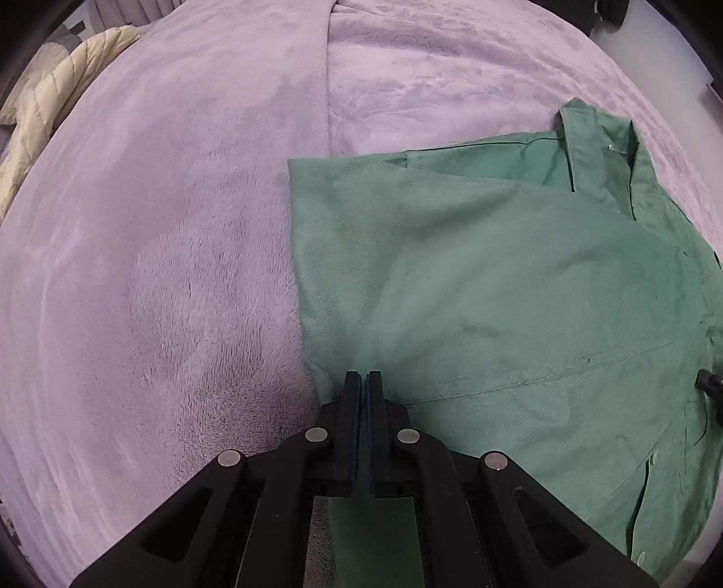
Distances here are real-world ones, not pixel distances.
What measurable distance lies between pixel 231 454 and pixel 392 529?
0.086 metres

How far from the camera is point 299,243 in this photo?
0.130 meters

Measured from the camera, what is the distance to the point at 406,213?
129 millimetres

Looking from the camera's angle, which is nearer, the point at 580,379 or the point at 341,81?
the point at 580,379

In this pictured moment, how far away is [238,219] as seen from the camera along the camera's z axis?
130mm

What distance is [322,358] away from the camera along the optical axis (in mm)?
121

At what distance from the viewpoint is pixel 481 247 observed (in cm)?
12.7

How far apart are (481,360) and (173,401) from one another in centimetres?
14.8

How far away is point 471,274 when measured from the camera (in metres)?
0.125

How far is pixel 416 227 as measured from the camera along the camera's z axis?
12.9 centimetres

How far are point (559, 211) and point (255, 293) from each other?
0.606 ft

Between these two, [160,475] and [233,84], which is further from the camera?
[233,84]

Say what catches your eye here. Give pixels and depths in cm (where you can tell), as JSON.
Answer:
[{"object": "green shirt", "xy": [497, 294], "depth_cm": 12.4}, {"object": "cream quilt", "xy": [49, 99]}, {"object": "bed", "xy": [158, 249], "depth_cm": 12.0}]

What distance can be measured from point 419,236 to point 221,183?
11.3 cm

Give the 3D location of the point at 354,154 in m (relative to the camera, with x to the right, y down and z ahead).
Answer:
(-0.004, -0.092, 0.149)

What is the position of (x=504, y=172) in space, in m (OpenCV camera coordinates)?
(0.091, -0.086, 0.145)

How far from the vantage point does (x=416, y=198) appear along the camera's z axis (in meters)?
0.130
